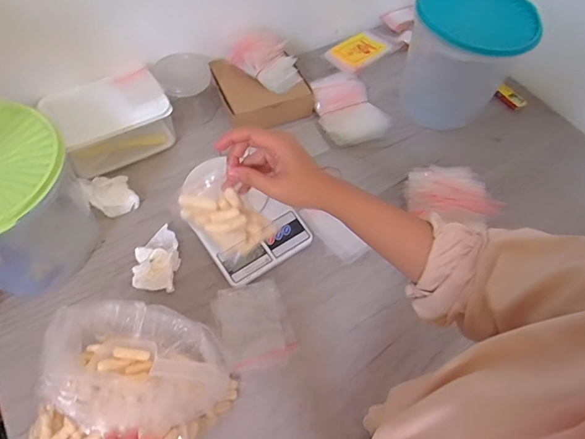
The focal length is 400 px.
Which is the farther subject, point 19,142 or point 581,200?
point 581,200

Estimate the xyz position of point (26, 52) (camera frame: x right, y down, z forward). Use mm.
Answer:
(-437, -273, 657)

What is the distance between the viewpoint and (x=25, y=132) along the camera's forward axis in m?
0.500

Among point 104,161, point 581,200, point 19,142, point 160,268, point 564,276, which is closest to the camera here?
point 564,276

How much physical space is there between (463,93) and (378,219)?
1.922 feet

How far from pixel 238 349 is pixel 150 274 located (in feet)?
0.558

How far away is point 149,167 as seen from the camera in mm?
710

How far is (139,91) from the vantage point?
66.8 centimetres

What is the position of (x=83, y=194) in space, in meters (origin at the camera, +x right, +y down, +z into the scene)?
(-0.328, -0.039, 0.627)

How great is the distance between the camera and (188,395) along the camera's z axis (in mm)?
456

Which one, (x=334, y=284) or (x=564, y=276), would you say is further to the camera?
(x=334, y=284)

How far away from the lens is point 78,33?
0.676 metres

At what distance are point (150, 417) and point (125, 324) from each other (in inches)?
4.26

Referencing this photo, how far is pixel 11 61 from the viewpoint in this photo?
65.3 cm

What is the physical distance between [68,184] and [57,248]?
0.319 feet

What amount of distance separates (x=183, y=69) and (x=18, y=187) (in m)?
0.378

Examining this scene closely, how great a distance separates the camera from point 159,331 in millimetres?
470

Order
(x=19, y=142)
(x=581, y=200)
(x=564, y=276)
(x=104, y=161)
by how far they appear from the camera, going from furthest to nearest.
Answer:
(x=581, y=200) → (x=104, y=161) → (x=19, y=142) → (x=564, y=276)

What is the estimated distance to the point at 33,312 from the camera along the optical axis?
569mm

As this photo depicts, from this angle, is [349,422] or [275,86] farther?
[275,86]

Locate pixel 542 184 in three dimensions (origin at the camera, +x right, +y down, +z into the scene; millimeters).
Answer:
(492, -69, 789)

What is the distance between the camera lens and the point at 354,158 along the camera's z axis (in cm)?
74.7

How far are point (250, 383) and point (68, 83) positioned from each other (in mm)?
602
